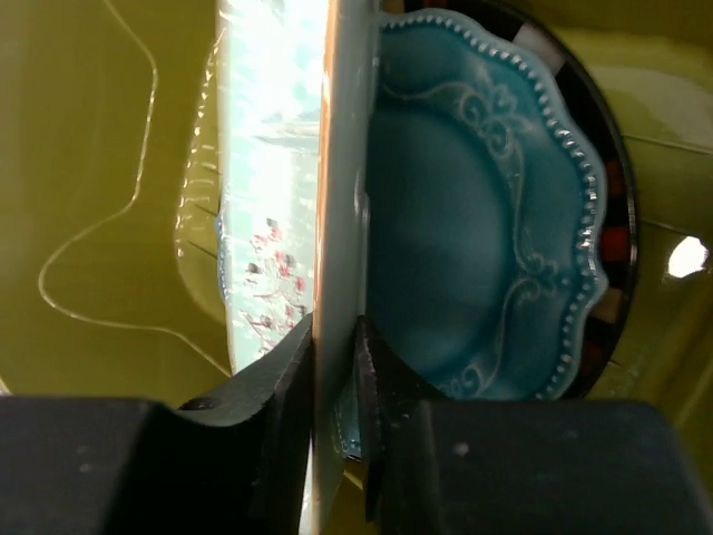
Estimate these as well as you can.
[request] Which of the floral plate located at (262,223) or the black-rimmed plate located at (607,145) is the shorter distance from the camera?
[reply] black-rimmed plate
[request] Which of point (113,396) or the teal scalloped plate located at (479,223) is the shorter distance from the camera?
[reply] teal scalloped plate located at (479,223)
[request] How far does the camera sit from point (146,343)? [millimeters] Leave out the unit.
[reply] 298
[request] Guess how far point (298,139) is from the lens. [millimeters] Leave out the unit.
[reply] 178
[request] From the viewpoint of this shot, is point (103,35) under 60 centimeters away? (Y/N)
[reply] Y
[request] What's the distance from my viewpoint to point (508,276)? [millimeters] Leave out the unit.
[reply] 172
